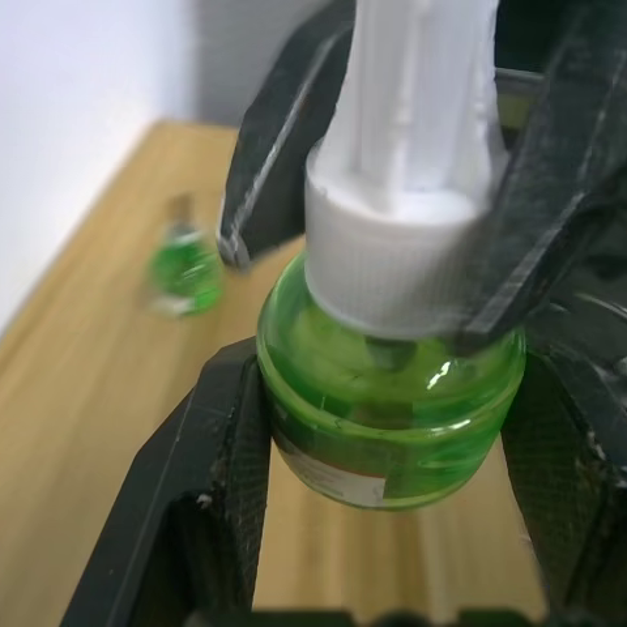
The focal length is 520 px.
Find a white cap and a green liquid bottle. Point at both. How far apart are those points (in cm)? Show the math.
White cap: at (406, 166), depth ≈ 5.4 cm
Green liquid bottle: at (383, 423), depth ≈ 6.7 cm
Difference across the image ≈ 3.0 cm
Depth difference = 6.7 − 5.4 = 1.3 cm
Straight-line distance = √(difference across the image² + depth difference²) = √(3.0² + 1.3²) = 3.3 cm
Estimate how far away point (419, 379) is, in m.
0.07
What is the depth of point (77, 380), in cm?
29.4
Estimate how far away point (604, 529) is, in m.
0.06
